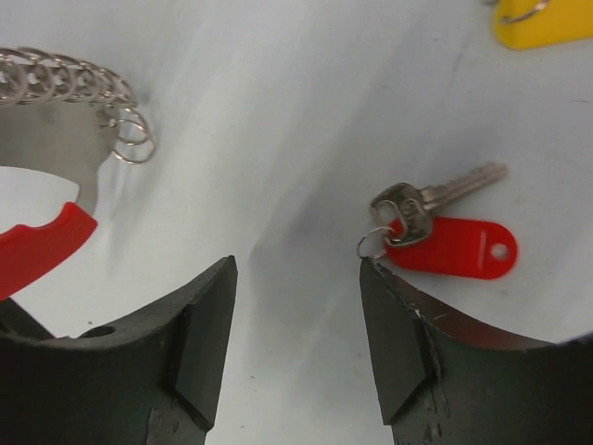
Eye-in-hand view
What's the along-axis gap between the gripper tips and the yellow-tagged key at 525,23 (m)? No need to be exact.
0.05 m
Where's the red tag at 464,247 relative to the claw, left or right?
right
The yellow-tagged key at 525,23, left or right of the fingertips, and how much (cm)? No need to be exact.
8 cm to the right
